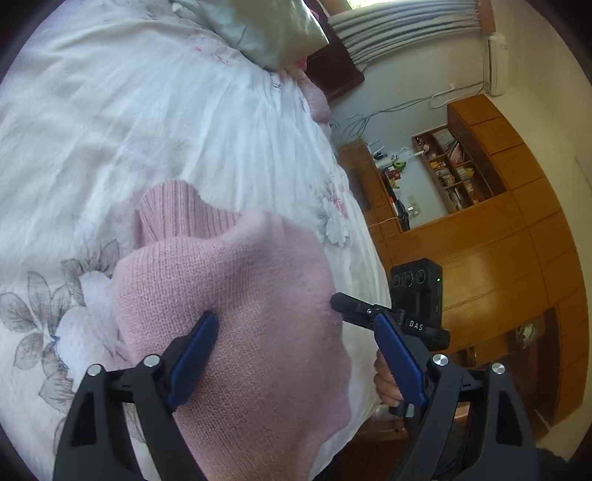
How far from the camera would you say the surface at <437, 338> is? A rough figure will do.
about 21 cm
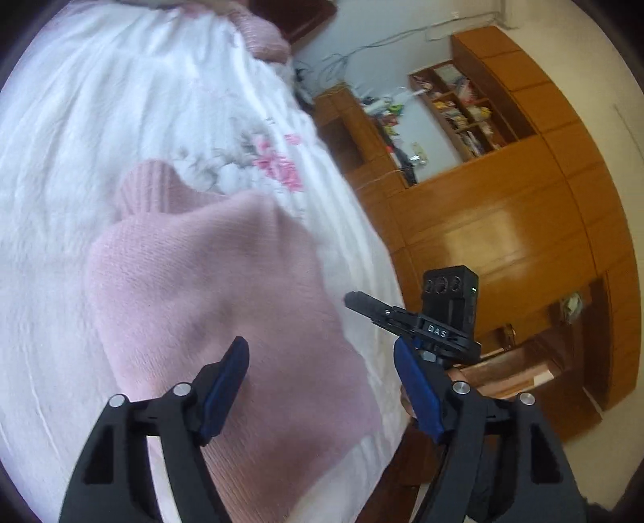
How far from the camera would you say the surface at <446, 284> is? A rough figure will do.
about 29 cm
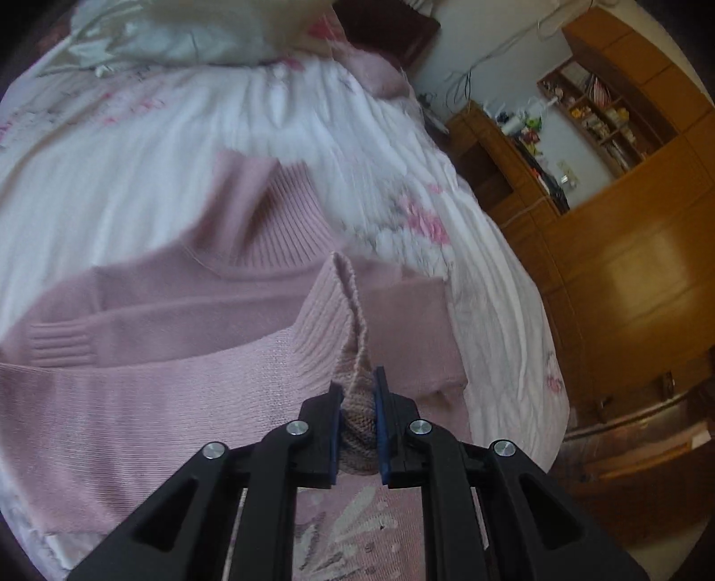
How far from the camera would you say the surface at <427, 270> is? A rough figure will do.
about 41 cm
